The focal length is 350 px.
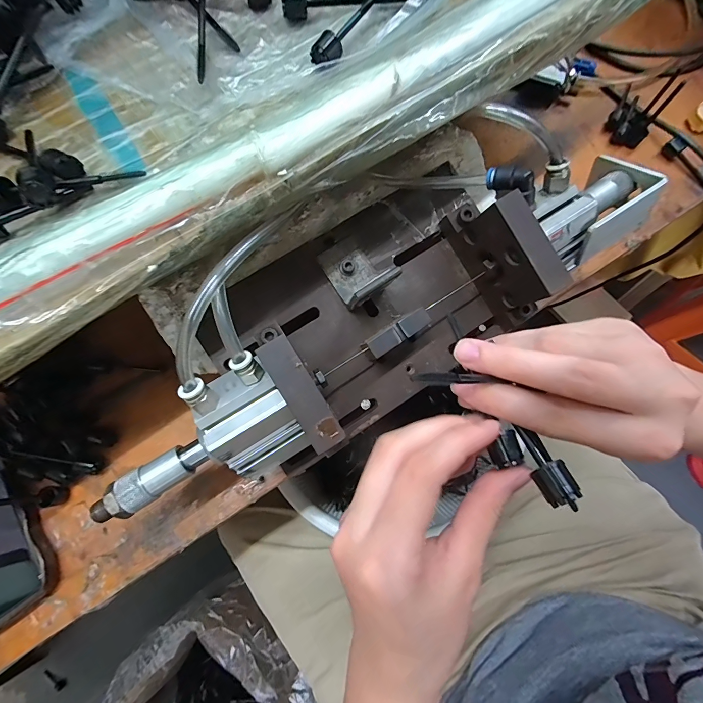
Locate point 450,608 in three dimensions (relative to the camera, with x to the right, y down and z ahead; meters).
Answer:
(0.041, 0.106, 0.143)

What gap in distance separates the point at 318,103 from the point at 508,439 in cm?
19.9

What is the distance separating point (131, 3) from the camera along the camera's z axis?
231mm

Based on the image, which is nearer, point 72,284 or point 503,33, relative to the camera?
point 72,284

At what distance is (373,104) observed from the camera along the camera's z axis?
0.193 meters

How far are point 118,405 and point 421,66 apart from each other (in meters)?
0.329

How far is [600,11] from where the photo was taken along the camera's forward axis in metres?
0.229

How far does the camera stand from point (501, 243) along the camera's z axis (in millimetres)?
235

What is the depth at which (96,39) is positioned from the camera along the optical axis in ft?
0.739

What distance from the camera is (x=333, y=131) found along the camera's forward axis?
189 mm

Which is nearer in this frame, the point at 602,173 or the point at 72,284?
the point at 72,284

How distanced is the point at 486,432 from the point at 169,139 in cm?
23.9

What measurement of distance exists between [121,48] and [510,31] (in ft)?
0.809

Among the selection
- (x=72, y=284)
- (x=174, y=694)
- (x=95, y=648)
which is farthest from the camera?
(x=95, y=648)

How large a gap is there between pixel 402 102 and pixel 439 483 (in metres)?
0.205

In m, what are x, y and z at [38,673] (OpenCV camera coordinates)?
(-0.745, 0.766, 0.827)

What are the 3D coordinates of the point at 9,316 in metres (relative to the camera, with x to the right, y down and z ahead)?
(-0.165, -0.017, 0.168)

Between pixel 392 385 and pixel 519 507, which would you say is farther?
pixel 519 507

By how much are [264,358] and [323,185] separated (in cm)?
10.8

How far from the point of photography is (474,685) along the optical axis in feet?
0.947

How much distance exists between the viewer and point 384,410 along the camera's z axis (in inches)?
10.85

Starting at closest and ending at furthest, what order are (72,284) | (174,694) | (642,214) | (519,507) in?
(72,284), (642,214), (519,507), (174,694)

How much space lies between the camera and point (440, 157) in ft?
1.006
